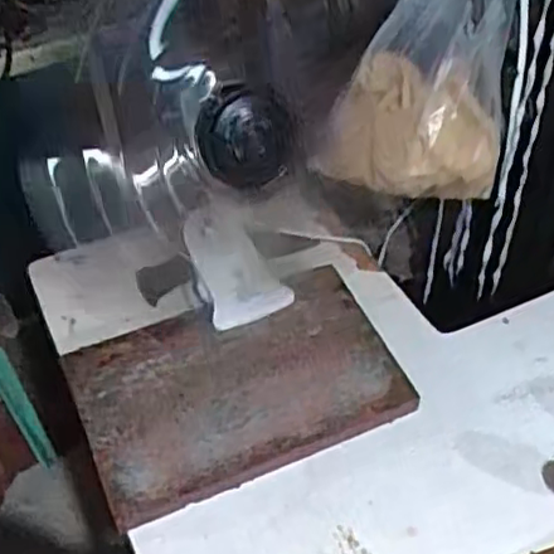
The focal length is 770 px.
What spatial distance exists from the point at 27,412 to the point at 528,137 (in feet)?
3.304

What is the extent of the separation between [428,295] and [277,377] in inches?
19.75

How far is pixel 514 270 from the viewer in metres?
0.975

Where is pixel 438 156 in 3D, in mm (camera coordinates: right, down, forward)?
(159, -118, 764)

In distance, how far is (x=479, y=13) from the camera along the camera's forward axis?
69.4cm

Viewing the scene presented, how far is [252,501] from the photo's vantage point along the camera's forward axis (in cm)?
63.2

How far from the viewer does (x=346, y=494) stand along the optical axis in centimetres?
63.2

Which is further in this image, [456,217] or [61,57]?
[61,57]

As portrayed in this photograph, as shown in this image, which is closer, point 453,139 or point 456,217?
point 453,139

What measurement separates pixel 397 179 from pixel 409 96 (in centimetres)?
8.0

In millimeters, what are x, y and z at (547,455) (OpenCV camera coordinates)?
(235, 155, 656)

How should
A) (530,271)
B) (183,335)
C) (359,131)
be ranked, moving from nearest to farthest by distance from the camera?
(183,335) < (359,131) < (530,271)

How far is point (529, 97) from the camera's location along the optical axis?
2.573 ft

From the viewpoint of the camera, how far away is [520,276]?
0.981 meters

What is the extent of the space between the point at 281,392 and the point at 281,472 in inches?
2.93

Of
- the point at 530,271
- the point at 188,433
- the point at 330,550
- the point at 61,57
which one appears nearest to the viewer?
the point at 330,550

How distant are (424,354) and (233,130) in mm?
301

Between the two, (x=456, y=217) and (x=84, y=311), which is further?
(x=456, y=217)

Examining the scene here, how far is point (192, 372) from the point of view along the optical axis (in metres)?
0.702

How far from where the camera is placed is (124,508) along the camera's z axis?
614mm

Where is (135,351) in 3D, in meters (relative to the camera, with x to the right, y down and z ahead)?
(-0.132, 0.070, 0.713)

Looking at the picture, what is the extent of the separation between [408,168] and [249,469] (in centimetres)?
34.1

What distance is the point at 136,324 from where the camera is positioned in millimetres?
786
